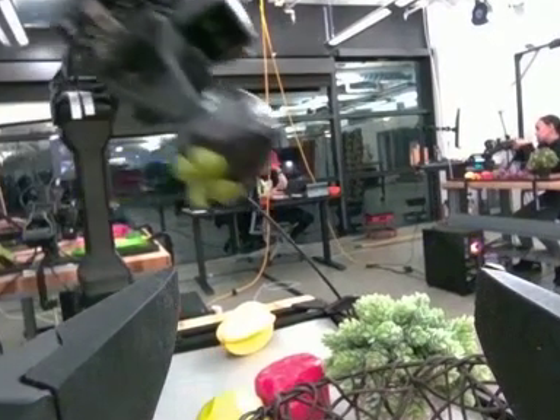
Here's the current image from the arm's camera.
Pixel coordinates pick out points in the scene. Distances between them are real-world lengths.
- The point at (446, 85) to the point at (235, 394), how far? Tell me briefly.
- Around 5.55 m, point to point.
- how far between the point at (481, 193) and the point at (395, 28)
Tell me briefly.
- Best guess: 2.50 m.
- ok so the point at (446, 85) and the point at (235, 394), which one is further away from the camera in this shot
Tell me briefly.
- The point at (446, 85), it's more distant.
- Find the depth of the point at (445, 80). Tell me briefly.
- The camera is 5.39 m from the point at (445, 80).
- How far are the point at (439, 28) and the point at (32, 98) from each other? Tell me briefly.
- About 4.44 m.
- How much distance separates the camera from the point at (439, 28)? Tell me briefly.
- It's about 5.42 m away.
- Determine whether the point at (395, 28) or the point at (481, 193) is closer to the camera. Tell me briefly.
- I'd say the point at (481, 193).
